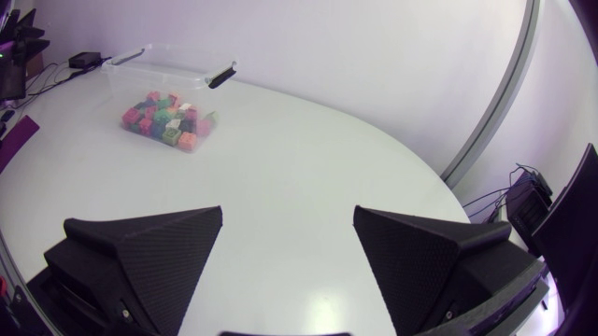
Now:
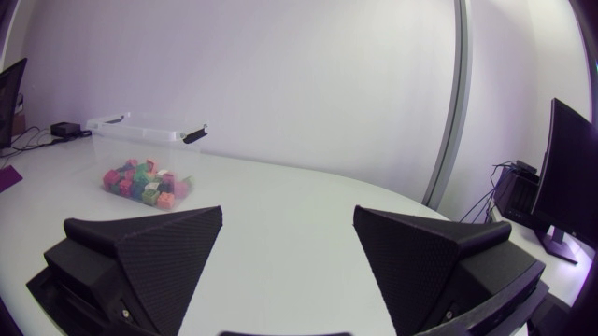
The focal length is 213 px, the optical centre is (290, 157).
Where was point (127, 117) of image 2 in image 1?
[148, 49]
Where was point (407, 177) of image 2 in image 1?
[435, 141]
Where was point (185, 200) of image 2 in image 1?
[208, 137]
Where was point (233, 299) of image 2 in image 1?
[246, 256]
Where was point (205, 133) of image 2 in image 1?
[233, 72]
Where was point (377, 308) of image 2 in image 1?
[371, 284]
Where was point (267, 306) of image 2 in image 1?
[276, 266]
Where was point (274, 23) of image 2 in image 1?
out of view
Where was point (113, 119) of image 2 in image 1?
[132, 54]
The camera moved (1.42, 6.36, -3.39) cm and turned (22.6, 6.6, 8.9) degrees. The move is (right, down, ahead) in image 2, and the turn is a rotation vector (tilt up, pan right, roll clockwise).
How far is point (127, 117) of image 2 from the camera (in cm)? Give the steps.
Match in image 1: (148, 49)
Lens distortion: too large to triangulate
Depth ~ 46.4 cm
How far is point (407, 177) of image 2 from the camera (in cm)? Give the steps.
Match in image 1: (435, 141)
Lens distortion: too large to triangulate
Depth ~ 85.4 cm
